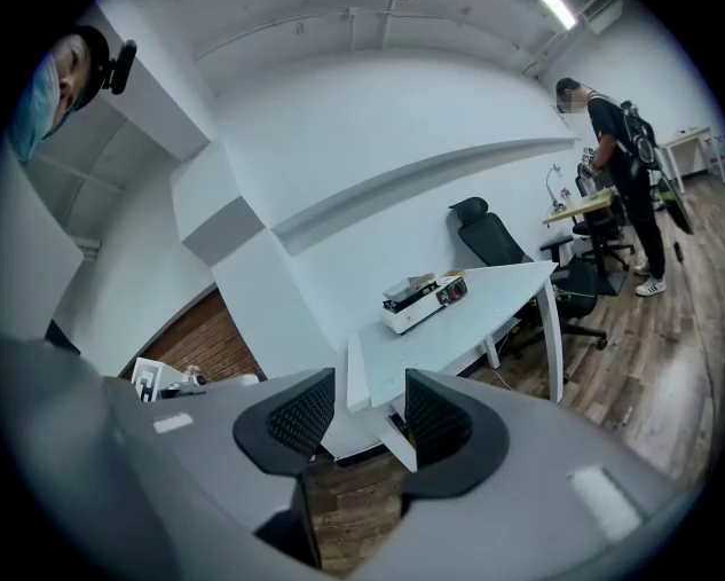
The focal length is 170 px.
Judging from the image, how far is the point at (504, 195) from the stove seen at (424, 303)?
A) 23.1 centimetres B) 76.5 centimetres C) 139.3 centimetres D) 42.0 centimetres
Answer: C
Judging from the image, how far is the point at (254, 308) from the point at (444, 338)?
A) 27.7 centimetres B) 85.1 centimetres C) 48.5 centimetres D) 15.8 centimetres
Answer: B
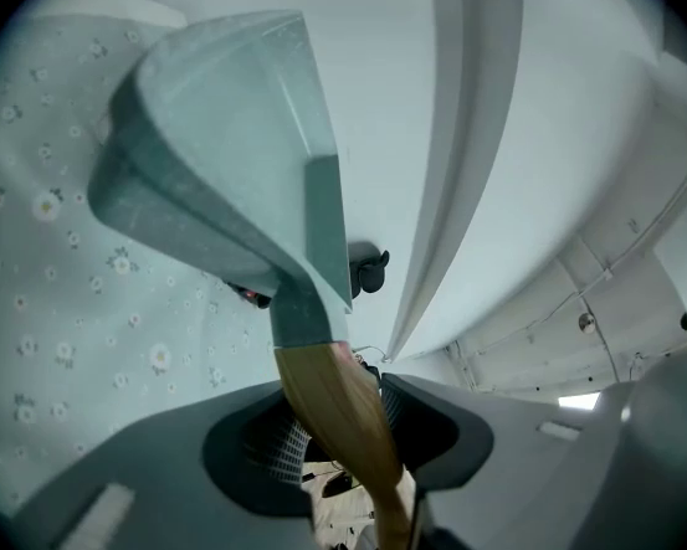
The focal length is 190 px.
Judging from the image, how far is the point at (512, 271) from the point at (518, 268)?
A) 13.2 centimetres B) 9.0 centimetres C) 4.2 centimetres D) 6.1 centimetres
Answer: B
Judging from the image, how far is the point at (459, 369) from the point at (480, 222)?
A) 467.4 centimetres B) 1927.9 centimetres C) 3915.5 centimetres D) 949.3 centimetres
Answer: A
